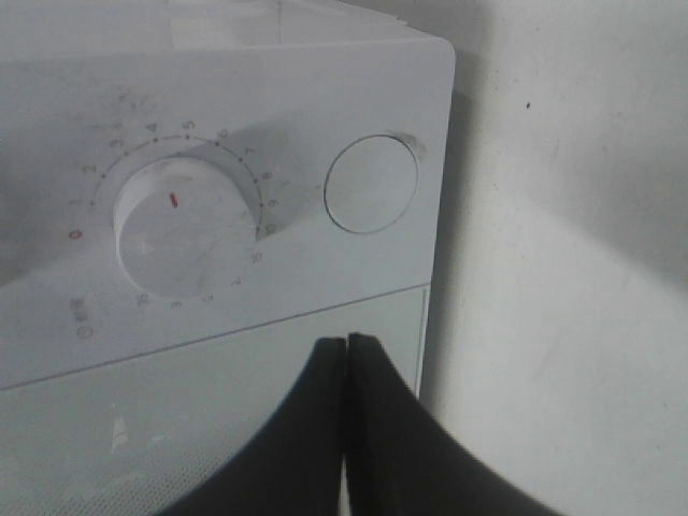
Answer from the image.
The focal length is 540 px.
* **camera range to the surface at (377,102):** 17.0 centimeters
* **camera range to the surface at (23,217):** 14.2 centimeters
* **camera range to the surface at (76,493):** 19.1 centimeters
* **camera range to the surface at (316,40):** 15.9 centimeters
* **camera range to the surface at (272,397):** 20.8 centimeters
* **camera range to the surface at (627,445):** 15.6 centimeters
